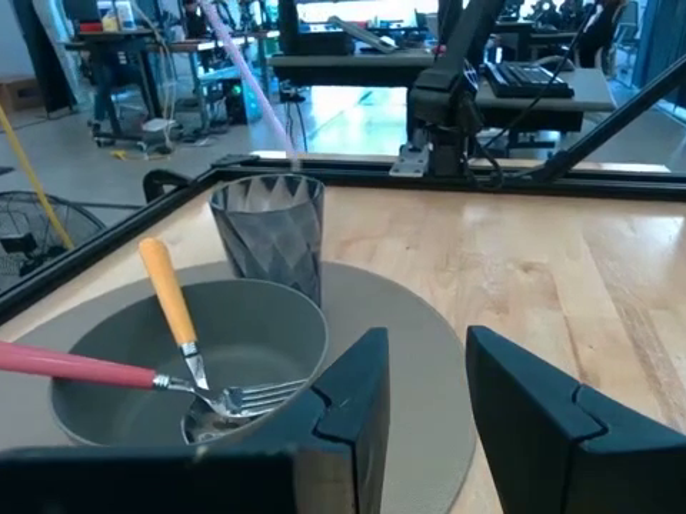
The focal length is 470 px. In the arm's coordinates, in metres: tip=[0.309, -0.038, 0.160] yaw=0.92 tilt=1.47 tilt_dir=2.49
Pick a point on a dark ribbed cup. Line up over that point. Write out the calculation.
Dark ribbed cup: pixel (267, 227)
Spot straight below the gripper: below the picture
Offset right in the picture ≈ -0.097 m
Offset up in the picture ≈ 0.245 m
Picture right, in the arm's axes = (cos(yaw), sin(yaw)) = (cos(0.92), sin(0.92)) = (0.606, 0.796)
Picture up, in the arm's axes = (-sin(yaw), cos(yaw)) = (-0.796, 0.606)
Move = offset right × picture right + offset up × picture up = -0.097 × (0.606, 0.796) + 0.245 × (-0.796, 0.606) = (-0.254, 0.071) m
New position = tip + move = (0.309, -0.038) + (-0.254, 0.071) = (0.055, 0.033) m
Distance to move = √((-0.254)² + 0.071²) = 0.264 m
Lined up before moving (within 0.02 m)? 0.264 ≥ 0.02, so no
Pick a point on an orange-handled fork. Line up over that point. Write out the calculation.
Orange-handled fork: pixel (172, 309)
Spot straight below the gripper: below the picture
Offset right in the picture ≈ -0.160 m
Offset up in the picture ≈ 0.197 m
Picture right, in the arm's axes = (cos(yaw), sin(yaw)) = (cos(0.92), sin(0.92)) = (0.606, 0.796)
Picture up, in the arm's axes = (-sin(yaw), cos(yaw)) = (-0.796, 0.606)
Move = offset right × picture right + offset up × picture up = -0.160 × (0.606, 0.796) + 0.197 × (-0.796, 0.606) = (-0.254, -0.008) m
New position = tip + move = (0.309, -0.038) + (-0.254, -0.008) = (0.055, -0.046) m
Distance to move = √((-0.254)² + (-0.008)²) = 0.254 m
Lined up before moving (within 0.02 m)? 0.254 ≥ 0.02, so no
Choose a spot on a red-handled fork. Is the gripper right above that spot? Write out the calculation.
Red-handled fork: pixel (56, 363)
Spot straight below the gripper: below the picture
Offset right in the picture ≈ -0.195 m
Offset up in the picture ≈ 0.121 m
Picture right, in the arm's axes = (cos(yaw), sin(yaw)) = (cos(0.92), sin(0.92)) = (0.606, 0.796)
Picture up, in the arm's axes = (-sin(yaw), cos(yaw)) = (-0.796, 0.606)
Move = offset right × picture right + offset up × picture up = -0.195 × (0.606, 0.796) + 0.121 × (-0.796, 0.606) = (-0.214, -0.082) m
New position = tip + move = (0.309, -0.038) + (-0.214, -0.082) = (0.095, -0.120) m
Distance to move = √((-0.214)² + (-0.082)²) = 0.229 m
Lined up (within 0.02 m)? 0.229 ≥ 0.02, so no
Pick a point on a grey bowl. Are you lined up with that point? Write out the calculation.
Grey bowl: pixel (93, 407)
Spot straight below the gripper: below the picture
Offset right in the picture ≈ -0.191 m
Offset up in the picture ≈ 0.132 m
Picture right, in the arm's axes = (cos(yaw), sin(yaw)) = (cos(0.92), sin(0.92)) = (0.606, 0.796)
Picture up, in the arm's axes = (-sin(yaw), cos(yaw)) = (-0.796, 0.606)
Move = offset right × picture right + offset up × picture up = -0.191 × (0.606, 0.796) + 0.132 × (-0.796, 0.606) = (-0.221, -0.072) m
New position = tip + move = (0.309, -0.038) + (-0.221, -0.072) = (0.088, -0.110) m
Distance to move = √((-0.221)² + (-0.072)²) = 0.232 m
Lined up (within 0.02 m)? 0.232 ≥ 0.02, so no
